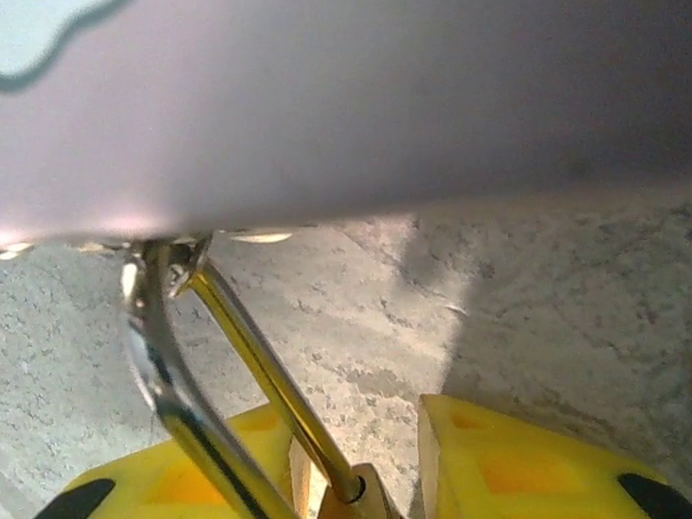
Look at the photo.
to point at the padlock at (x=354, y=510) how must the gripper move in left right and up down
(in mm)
1 left; 4 down
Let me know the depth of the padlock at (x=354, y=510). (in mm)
81
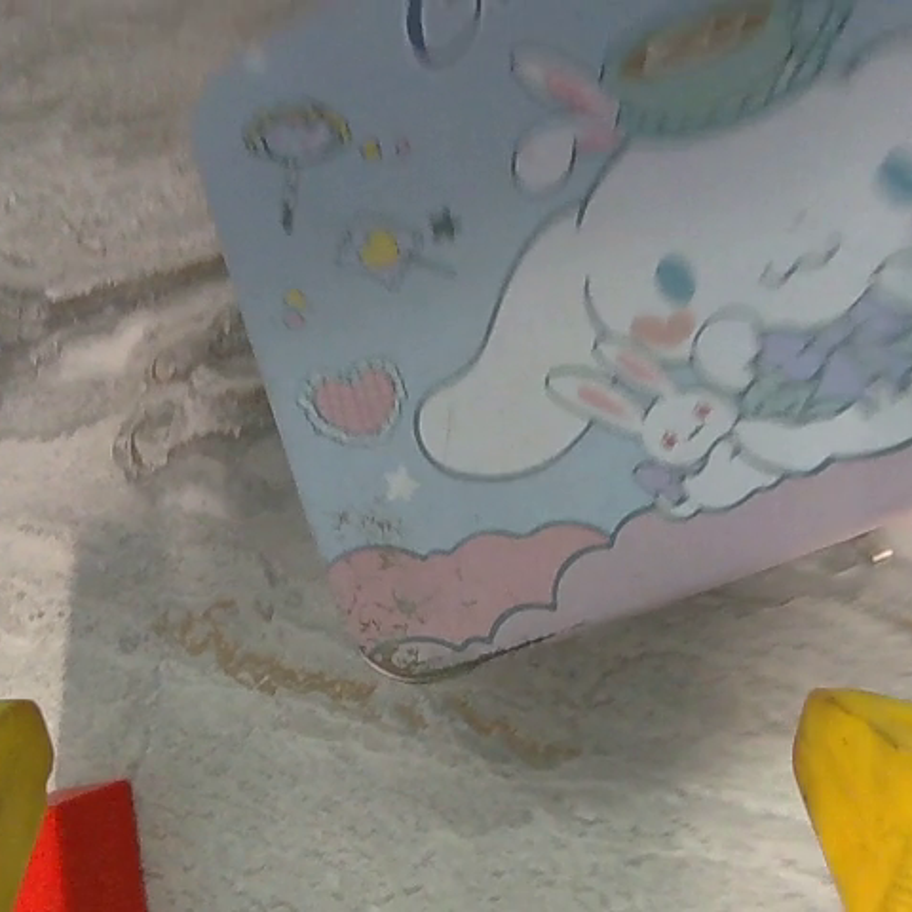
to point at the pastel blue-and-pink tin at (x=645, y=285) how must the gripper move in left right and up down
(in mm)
36 right; 45 up
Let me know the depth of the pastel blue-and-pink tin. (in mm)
119
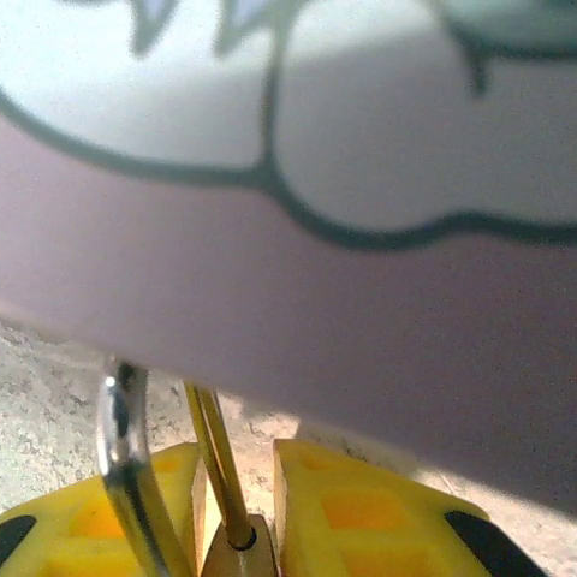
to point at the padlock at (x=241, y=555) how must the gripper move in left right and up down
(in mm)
1 right; 8 down
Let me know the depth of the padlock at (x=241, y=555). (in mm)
84
